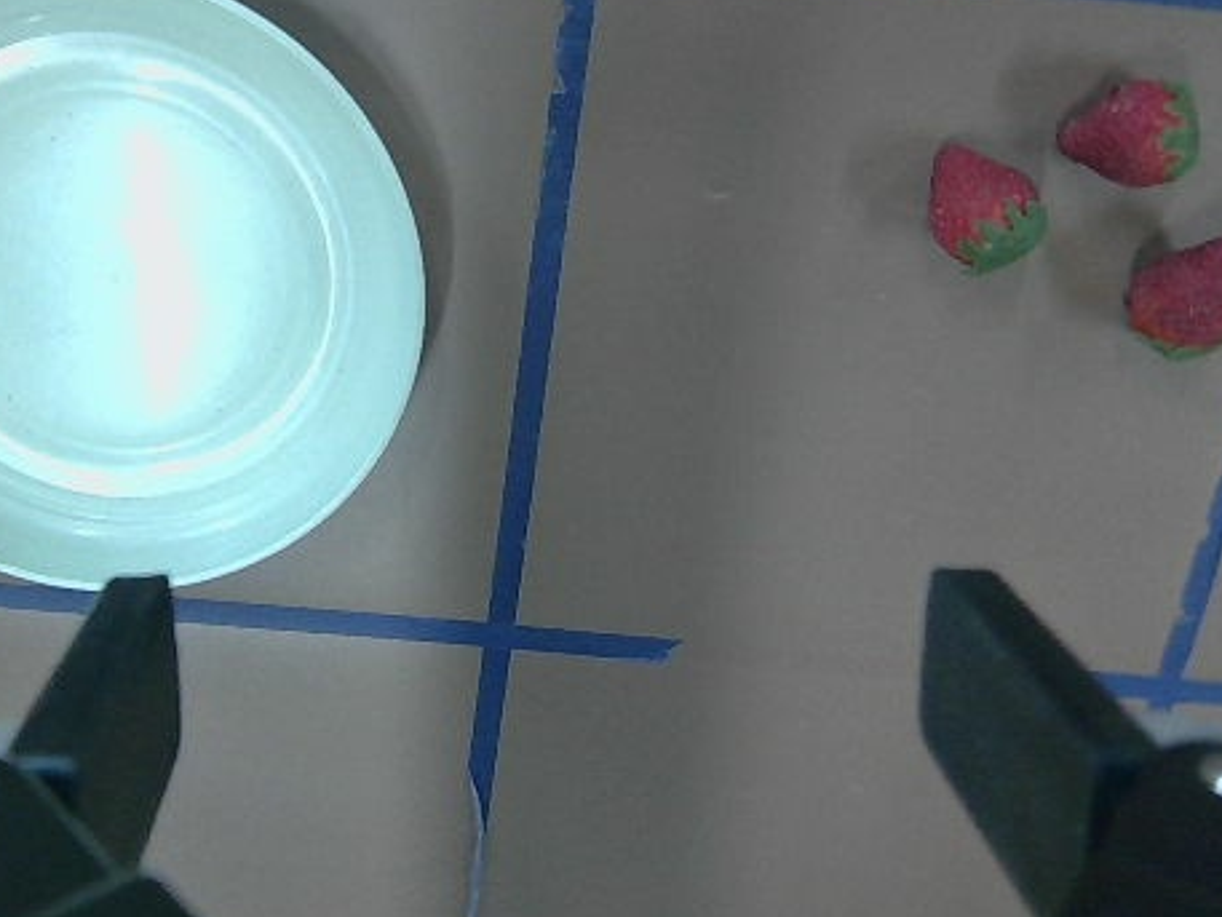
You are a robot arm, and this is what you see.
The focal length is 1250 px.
Input: Which way should the wrist camera pan, left or right, to push the plate seen at <89, 239> out of the image soonest?
Output: right
Input: Drag the strawberry seen at <985, 209> horizontally toward the nearest side edge of the frame. Which of its sides is at the back, right or left?
Output: left
